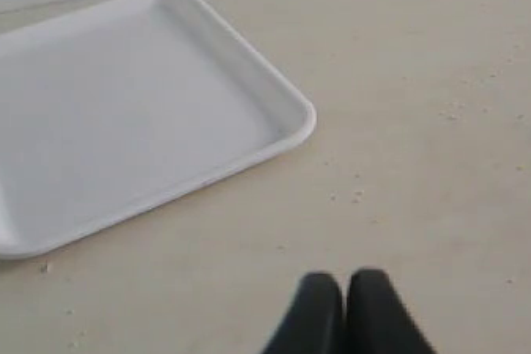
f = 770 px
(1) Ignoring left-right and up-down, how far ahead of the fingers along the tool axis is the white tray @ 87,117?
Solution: About 37.2 cm along the axis.
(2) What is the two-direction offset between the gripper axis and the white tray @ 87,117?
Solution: To center the white tray @ 87,117 on the tool axis, the gripper moves 16.4 cm to the left and 10.3 cm down.
